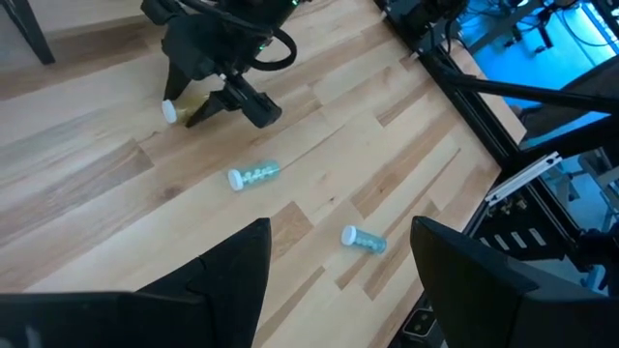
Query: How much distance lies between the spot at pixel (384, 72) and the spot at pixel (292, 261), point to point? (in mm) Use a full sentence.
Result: A string stretched from the spot at pixel (384, 72) to the spot at pixel (292, 261) would measure 404 millimeters.
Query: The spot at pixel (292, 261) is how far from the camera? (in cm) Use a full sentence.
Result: From the viewpoint of this photo, the spot at pixel (292, 261) is 39.7 centimeters away.
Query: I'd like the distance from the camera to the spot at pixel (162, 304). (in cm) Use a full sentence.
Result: The camera is separated from the spot at pixel (162, 304) by 4.5 centimeters.
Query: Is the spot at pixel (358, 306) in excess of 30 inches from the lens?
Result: No
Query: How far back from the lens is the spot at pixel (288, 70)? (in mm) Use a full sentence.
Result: The camera is separated from the spot at pixel (288, 70) by 497 millimeters.
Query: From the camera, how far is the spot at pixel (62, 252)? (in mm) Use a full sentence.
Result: The distance from the camera to the spot at pixel (62, 252) is 297 millimeters.
